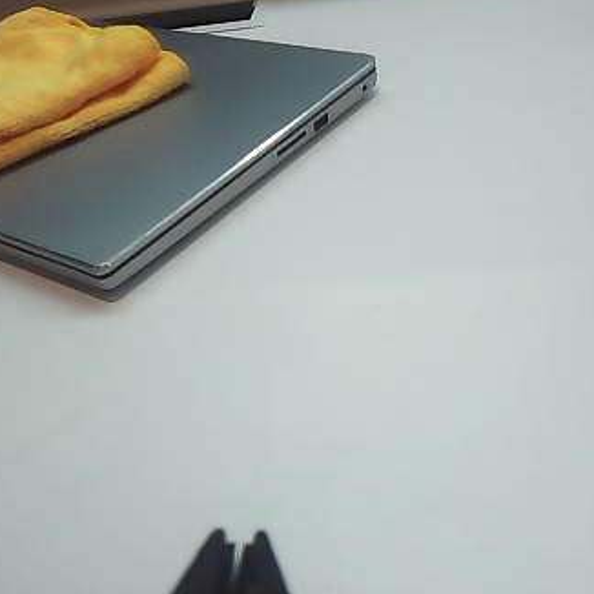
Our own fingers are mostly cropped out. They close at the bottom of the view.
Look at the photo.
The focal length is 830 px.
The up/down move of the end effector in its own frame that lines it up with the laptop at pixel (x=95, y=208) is 4.4 inches down.
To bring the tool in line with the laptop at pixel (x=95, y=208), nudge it left.
